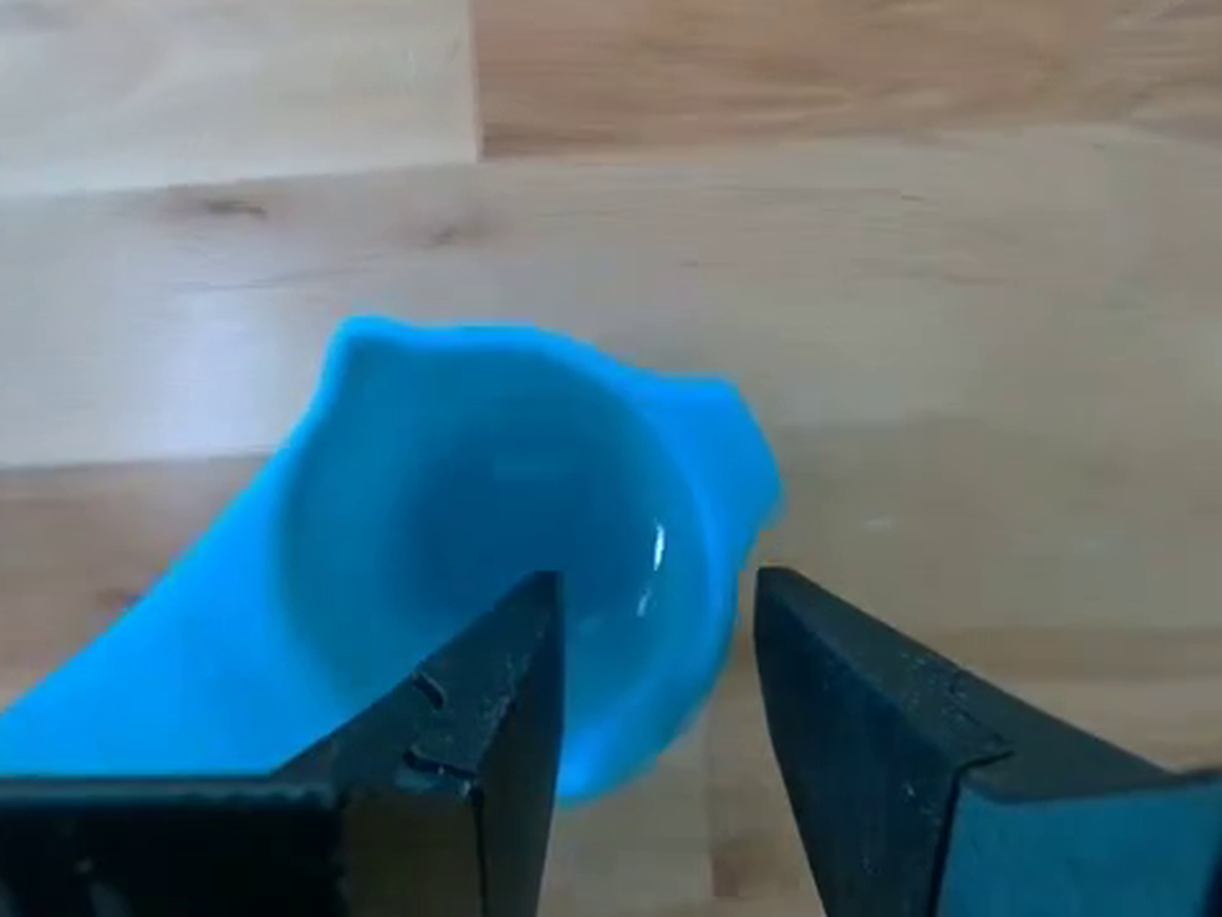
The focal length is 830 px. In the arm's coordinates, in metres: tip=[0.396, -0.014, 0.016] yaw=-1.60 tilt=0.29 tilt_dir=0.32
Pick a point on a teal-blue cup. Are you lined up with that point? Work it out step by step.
Teal-blue cup: at (487, 551)
Going straight down, the gripper lands at: (674, 562)
Offset right in the image ≈ -0.029 m
Offset up in the image ≈ 0.003 m
Image right, in the arm's axes = (cos(yaw), sin(yaw)) = (cos(-1.60), sin(-1.60)) = (-0.029, -1.000)
Image up, in the arm's axes = (-sin(yaw), cos(yaw)) = (1.000, -0.029)
Move = offset right × image right + offset up × image up = -0.029 × (-0.029, -1.000) + 0.003 × (1.000, -0.029) = (0.004, 0.029) m
Goal = tip + move = (0.396, -0.014) + (0.004, 0.029) = (0.400, 0.015) m
Distance to move = √(0.004² + 0.029²) = 0.029 m
Lined up (within 0.02 m)? 0.029 ≥ 0.02, so no
